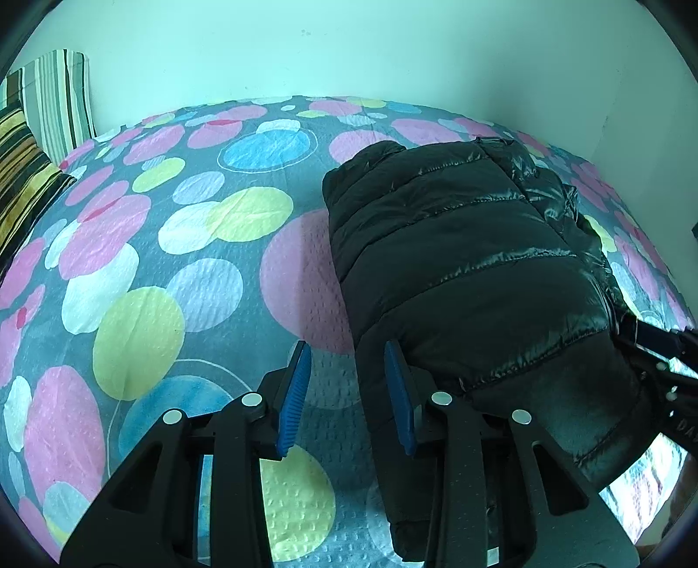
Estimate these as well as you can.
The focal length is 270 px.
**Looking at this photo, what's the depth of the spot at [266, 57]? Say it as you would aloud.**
Fifty centimetres

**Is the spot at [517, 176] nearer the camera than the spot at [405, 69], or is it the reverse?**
The spot at [517, 176]

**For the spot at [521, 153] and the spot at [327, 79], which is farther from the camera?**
The spot at [327, 79]

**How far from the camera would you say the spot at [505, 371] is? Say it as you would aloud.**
Nine centimetres

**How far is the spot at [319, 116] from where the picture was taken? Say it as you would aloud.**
Forty-eight centimetres

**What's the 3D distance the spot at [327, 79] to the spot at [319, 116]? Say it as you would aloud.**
Twenty-two centimetres

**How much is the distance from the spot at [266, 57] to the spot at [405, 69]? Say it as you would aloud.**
Thirty-eight centimetres

